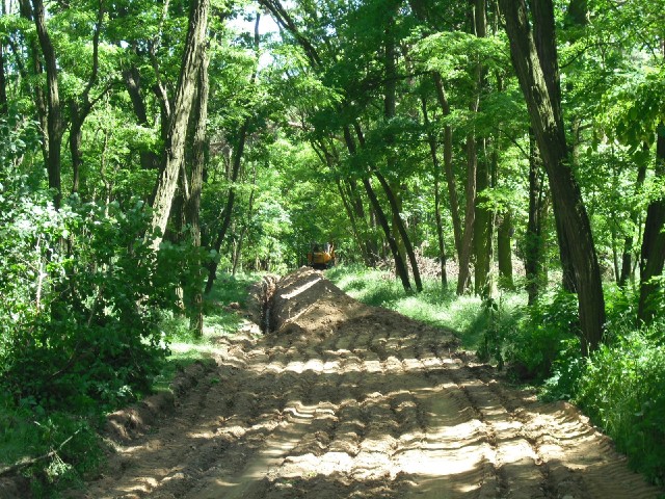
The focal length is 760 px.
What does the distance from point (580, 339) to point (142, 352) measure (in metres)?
6.04

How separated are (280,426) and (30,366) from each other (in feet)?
10.1

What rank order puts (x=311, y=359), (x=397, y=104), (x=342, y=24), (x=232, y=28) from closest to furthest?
(x=311, y=359) < (x=232, y=28) < (x=342, y=24) < (x=397, y=104)

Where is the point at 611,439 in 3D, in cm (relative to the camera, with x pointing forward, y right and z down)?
(777, 284, 193)

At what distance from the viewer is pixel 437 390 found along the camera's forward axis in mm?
11312

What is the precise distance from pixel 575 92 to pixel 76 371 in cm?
1013

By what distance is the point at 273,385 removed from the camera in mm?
12617

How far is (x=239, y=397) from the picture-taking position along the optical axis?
1142 cm

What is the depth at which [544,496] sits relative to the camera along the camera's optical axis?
6180 mm

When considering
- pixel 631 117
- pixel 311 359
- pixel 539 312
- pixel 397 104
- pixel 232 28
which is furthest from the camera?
pixel 397 104

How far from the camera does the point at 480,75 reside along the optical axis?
19.8 m

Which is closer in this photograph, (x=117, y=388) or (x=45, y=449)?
(x=45, y=449)

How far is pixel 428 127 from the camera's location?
20500 mm

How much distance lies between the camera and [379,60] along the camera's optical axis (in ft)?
73.0

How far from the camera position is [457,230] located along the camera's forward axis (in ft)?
75.2

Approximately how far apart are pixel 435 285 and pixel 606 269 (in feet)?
28.9

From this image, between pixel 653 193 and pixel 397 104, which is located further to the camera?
pixel 397 104

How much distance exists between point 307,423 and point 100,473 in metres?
2.90

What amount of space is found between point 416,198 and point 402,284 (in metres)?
6.63

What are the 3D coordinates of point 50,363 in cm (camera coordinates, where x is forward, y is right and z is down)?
(935, -346, 139)

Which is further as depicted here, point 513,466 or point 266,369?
point 266,369

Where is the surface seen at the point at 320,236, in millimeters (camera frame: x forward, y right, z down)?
(56531, -885, -962)

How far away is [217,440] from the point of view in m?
8.81
